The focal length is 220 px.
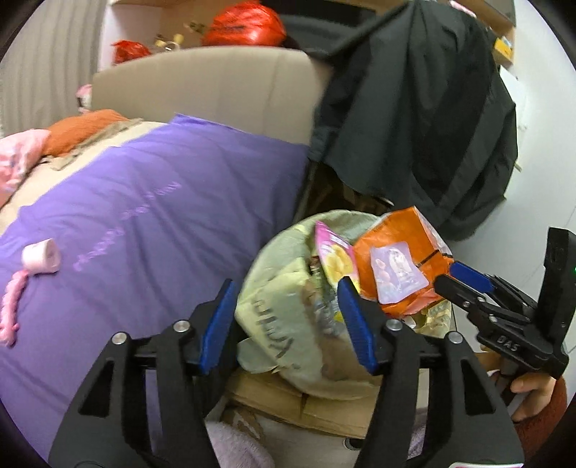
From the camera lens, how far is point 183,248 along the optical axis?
0.28 metres

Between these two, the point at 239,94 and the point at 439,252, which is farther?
the point at 239,94

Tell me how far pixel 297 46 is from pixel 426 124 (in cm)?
93.2

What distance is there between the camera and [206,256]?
280 millimetres

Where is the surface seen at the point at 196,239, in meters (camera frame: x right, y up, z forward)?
(-0.129, -0.014, 0.299)

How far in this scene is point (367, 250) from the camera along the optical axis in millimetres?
263

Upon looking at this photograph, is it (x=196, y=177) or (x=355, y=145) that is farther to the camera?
(x=355, y=145)

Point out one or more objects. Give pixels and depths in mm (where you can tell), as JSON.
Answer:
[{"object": "pink roll", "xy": [41, 257]}, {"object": "dark jacket", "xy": [413, 108], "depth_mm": 428}, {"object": "yellow-pink chip bag", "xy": [336, 259], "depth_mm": 239}, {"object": "pale green bag", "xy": [284, 288], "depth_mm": 201}, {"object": "purple duvet", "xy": [126, 230], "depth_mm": 283}, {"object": "orange bag", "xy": [403, 238], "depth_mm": 262}]

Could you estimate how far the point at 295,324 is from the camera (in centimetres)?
19.7

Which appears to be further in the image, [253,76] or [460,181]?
[253,76]

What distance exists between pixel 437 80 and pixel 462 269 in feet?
1.51

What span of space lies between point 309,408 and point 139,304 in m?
0.34

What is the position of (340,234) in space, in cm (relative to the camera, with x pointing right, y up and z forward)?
(7.5, -0.6, 29.7)

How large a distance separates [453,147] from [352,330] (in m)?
0.52

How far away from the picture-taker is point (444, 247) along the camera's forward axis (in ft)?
0.73

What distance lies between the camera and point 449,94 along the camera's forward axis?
32.4cm

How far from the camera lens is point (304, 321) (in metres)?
0.19

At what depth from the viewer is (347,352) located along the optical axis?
163 millimetres
